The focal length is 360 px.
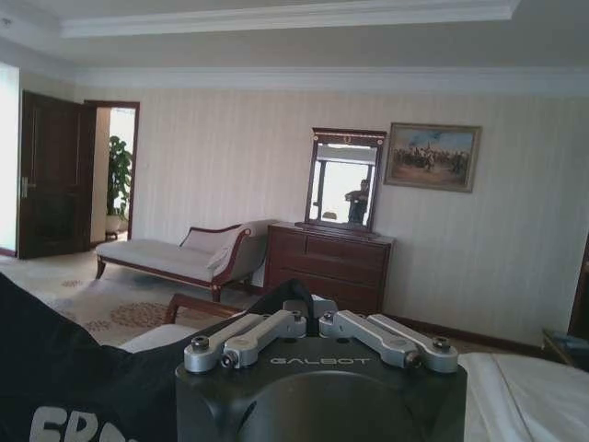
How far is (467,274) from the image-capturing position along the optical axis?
3307 millimetres

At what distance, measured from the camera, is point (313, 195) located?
3.698 m

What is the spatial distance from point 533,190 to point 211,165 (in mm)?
3197

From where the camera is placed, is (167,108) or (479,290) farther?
(167,108)

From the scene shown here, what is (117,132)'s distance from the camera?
5.108m

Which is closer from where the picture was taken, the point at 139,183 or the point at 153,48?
the point at 153,48

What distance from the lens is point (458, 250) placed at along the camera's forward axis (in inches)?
130.64

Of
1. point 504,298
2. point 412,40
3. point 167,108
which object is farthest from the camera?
point 167,108

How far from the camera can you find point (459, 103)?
3.222m

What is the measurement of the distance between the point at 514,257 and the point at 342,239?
1528 mm

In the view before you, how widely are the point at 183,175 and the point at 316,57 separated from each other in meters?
2.023

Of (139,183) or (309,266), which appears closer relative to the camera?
(309,266)

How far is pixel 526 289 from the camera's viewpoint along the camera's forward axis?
3143 millimetres

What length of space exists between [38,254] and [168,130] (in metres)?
2.258

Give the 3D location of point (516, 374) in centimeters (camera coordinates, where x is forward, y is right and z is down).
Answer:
(135.7, 86.1, 57.5)

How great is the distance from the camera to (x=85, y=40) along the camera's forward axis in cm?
345.0

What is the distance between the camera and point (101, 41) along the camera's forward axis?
11.347ft

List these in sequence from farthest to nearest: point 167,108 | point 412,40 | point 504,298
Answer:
1. point 167,108
2. point 504,298
3. point 412,40

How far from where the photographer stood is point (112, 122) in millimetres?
5115

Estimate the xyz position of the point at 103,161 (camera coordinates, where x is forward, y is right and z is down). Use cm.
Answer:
(505.5, -263.4, -86.9)

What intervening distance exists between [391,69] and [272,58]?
3.708 feet

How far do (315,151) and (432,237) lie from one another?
140.3 centimetres

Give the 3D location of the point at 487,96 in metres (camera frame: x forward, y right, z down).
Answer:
(3.142, 1.731, -1.116)
